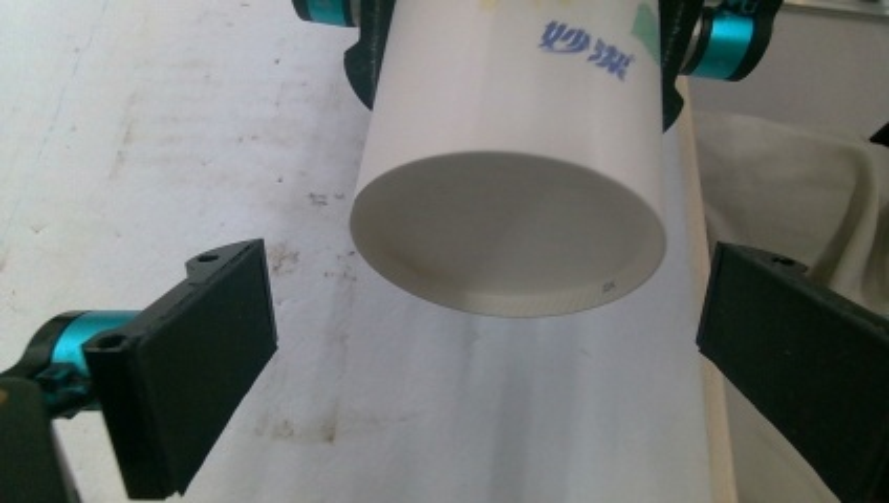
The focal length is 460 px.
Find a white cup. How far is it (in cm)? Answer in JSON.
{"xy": [508, 221], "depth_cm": 7.4}
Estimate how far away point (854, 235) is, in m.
0.32
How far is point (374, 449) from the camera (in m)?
0.17
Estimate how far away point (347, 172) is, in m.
0.21
